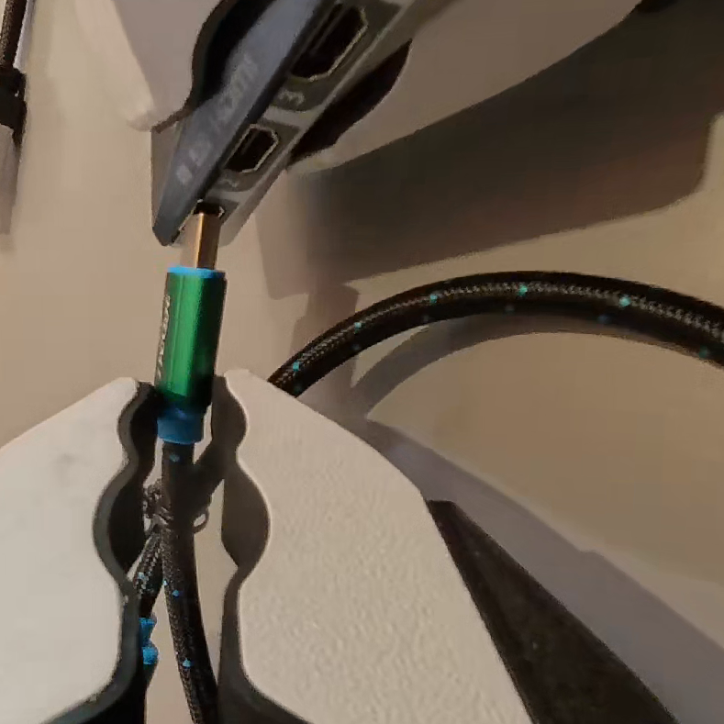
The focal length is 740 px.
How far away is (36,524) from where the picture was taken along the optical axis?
8.3 centimetres

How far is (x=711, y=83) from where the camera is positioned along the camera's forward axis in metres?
0.12

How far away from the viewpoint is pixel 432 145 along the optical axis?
15.1 centimetres

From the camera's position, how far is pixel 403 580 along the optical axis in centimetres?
8.5

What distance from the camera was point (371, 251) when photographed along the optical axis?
157 millimetres

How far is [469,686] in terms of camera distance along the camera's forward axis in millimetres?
73

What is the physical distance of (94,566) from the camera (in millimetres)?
78

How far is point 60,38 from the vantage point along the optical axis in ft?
0.81
